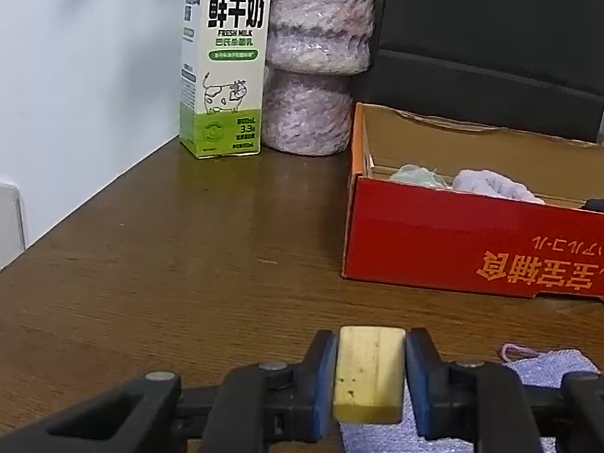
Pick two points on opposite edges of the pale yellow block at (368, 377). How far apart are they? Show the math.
Physical size ≈ 2.5 cm
Edge pixels: (368, 424), (370, 326)
Size in pixels = sqrt((370 - 368)^2 + (424 - 326)^2) = 98 px
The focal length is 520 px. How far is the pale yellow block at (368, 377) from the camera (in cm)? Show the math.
Depth = focal length * physical size / size in pixels = 520 * 2.5 / 98 = 13.3 cm
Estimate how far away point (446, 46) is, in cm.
50.5
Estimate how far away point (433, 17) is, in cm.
49.5
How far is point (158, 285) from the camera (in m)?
0.292
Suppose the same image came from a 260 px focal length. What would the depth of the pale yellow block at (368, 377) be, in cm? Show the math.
Depth = focal length * physical size / size in pixels = 260 * 2.5 / 98 = 6.6 cm
